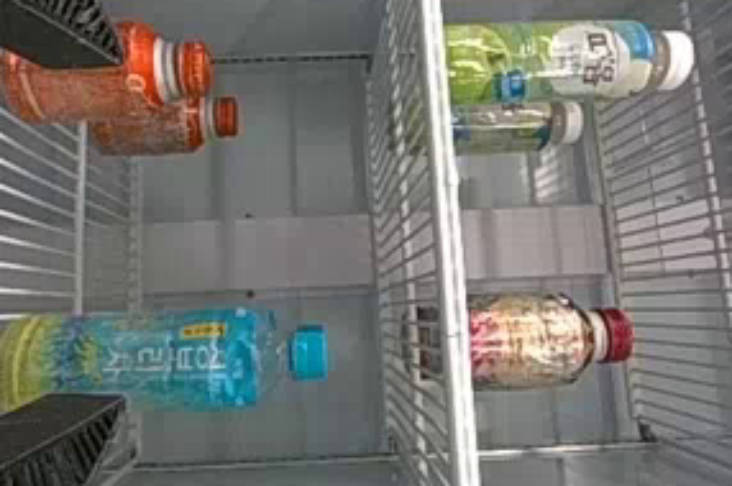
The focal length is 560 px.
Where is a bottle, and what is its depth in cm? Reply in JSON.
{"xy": [190, 361], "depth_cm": 34.4}
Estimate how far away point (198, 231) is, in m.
0.654
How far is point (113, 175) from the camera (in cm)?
64.4
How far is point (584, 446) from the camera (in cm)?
61.0
